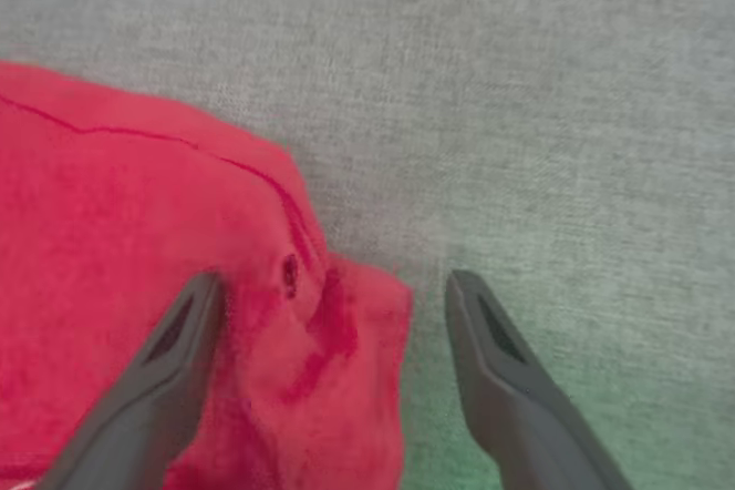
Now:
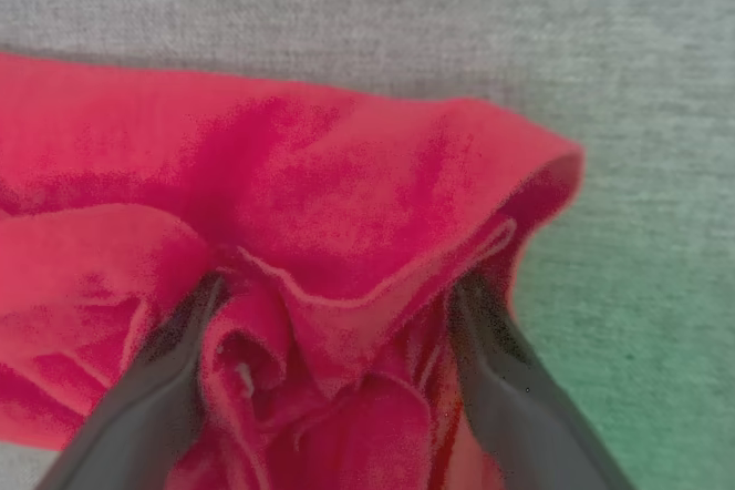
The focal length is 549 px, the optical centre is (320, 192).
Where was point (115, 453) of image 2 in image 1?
on the gripper
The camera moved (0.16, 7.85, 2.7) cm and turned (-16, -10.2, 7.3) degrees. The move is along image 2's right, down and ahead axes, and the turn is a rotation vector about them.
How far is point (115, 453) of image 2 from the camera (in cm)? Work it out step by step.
Match in image 1: it moves with the camera, so can't triangulate
Depth by eye ~ 6.7 cm
